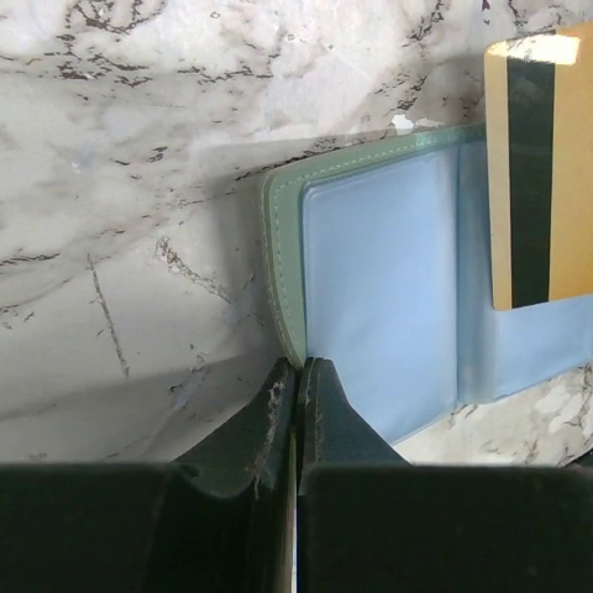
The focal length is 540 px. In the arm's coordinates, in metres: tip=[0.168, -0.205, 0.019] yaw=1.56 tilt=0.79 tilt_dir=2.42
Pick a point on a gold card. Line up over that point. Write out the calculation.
Gold card: pixel (586, 79)
Where the gripper would land: (288, 358)
Gap right in the picture ≈ 0.070 m
Gap up in the picture ≈ 0.078 m
Picture right, in the arm's axes = (cos(yaw), sin(yaw)) = (cos(1.56), sin(1.56)) = (0.011, 1.000)
Picture up, in the arm's axes = (-sin(yaw), cos(yaw)) = (-1.000, 0.011)
Move = gap right * picture right + gap up * picture up = 0.070 * (0.011, 1.000) + 0.078 * (-1.000, 0.011) = (-0.077, 0.071) m
Goal = tip + move = (0.168, -0.205) + (-0.077, 0.071) = (0.091, -0.134) m
Length of the move = sqrt((-0.077)^2 + 0.071^2) = 0.105 m
Already lined up (within 0.02 m)? 0.105 >= 0.02, so no
